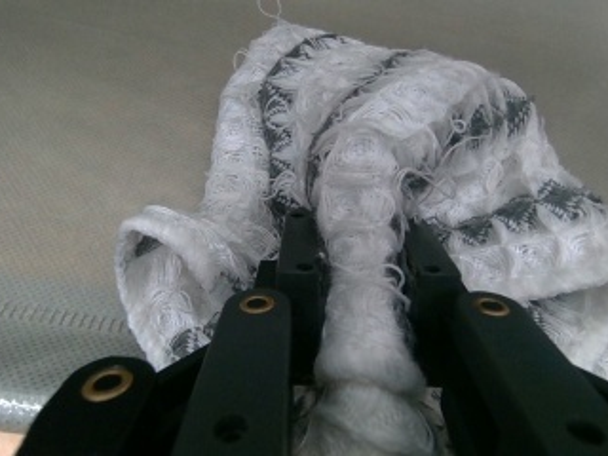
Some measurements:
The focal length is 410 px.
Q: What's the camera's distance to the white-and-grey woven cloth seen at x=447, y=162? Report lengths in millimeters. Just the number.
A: 116
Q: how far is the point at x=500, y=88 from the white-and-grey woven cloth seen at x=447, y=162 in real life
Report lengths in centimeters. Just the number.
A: 3.4
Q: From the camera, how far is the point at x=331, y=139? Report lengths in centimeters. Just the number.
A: 10.8
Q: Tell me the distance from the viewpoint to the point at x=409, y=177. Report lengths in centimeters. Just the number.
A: 10.5
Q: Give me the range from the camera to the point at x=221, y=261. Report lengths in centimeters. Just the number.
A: 9.7
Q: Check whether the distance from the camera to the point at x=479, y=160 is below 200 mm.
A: yes
